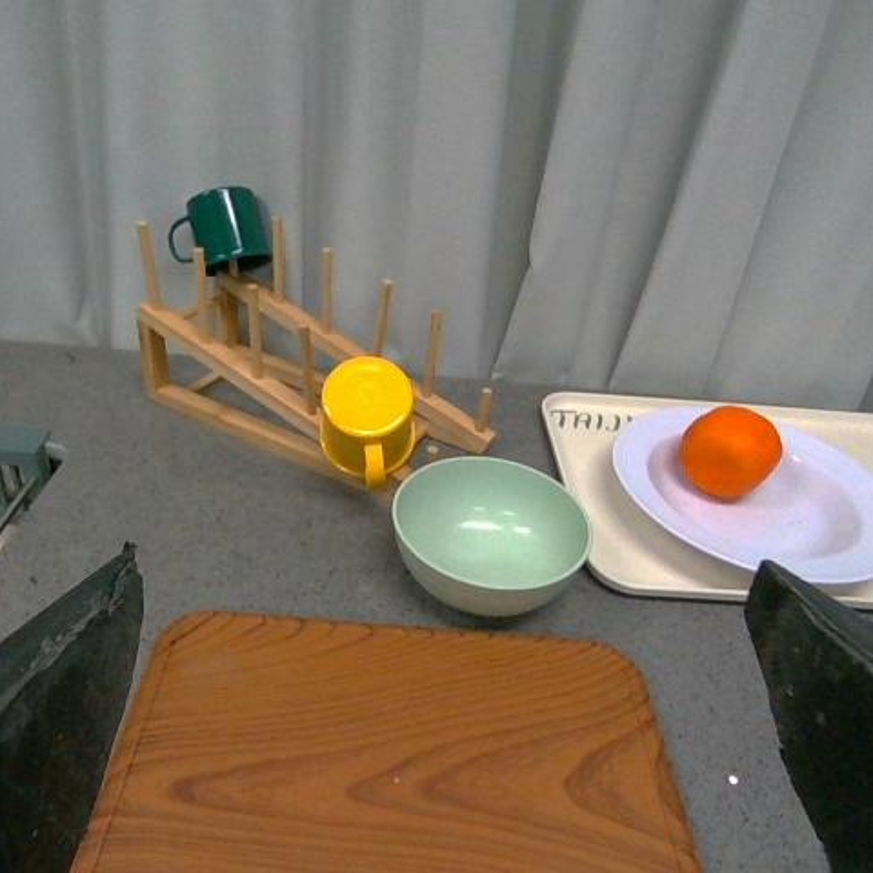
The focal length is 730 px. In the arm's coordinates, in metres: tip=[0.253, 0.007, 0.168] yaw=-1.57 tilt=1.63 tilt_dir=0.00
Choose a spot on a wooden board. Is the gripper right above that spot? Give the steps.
Wooden board: at (391, 757)
Going straight down, the gripper lands: below the picture
Gap right in the picture: about 0.009 m
Gap up in the picture: about 0.192 m
Picture right, in the arm's axes = (cos(yaw), sin(yaw)) = (cos(-1.57), sin(-1.57)) = (0.001, -1.000)
Picture up, in the arm's axes = (-sin(yaw), cos(yaw)) = (1.000, 0.001)
Move = gap right * picture right + gap up * picture up = 0.009 * (0.001, -1.000) + 0.192 * (1.000, 0.001) = (0.192, -0.009) m
Goal = tip + move = (0.253, 0.007) + (0.192, -0.009) = (0.445, -0.002) m
Distance to move = sqrt(0.192^2 + (-0.009)^2) = 0.192 m
Lined up (within 0.02 m)? 0.192 >= 0.02, so no
